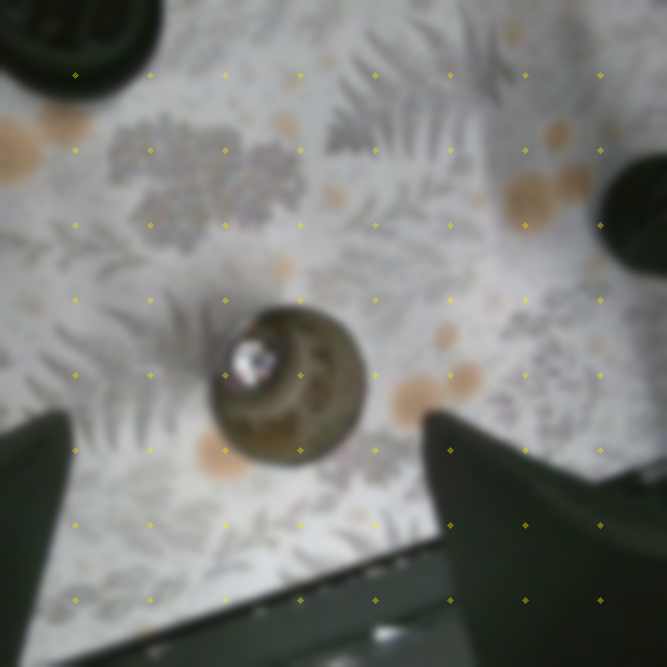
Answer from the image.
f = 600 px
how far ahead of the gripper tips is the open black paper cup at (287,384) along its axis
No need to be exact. 16 cm
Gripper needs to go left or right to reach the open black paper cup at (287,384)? right
